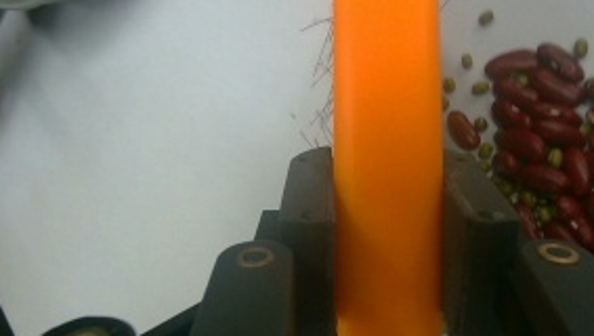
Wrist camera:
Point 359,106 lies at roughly 88 millimetres from the camera.
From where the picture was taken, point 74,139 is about 275 millimetres away.
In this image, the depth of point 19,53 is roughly 322 millimetres.
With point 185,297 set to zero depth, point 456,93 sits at -57 millimetres.
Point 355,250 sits 90 millimetres from the camera.
